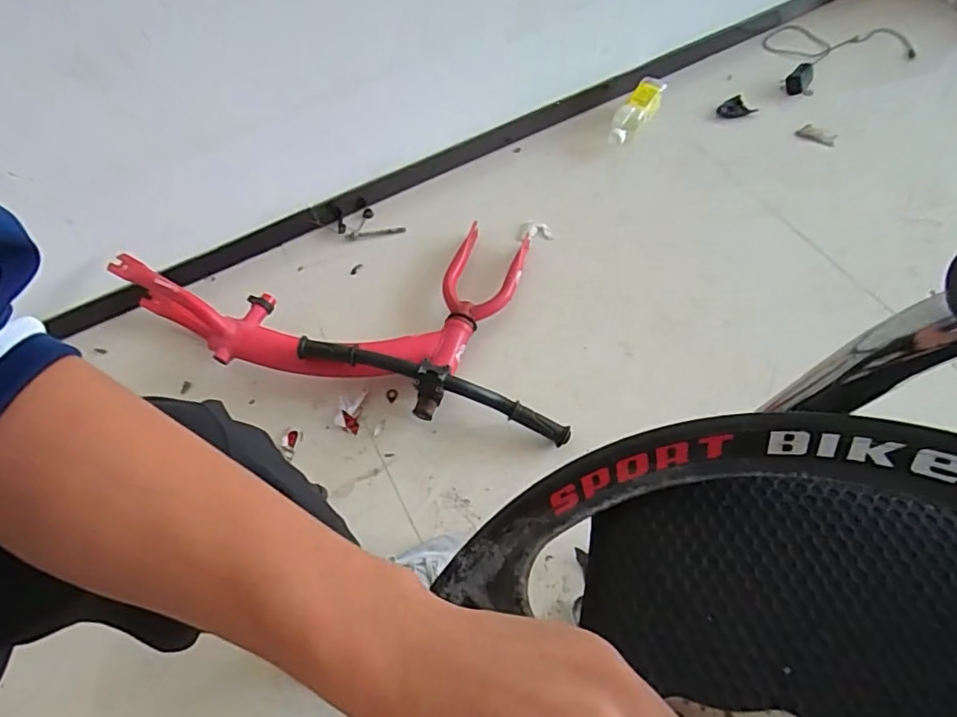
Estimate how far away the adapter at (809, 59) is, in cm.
119.3
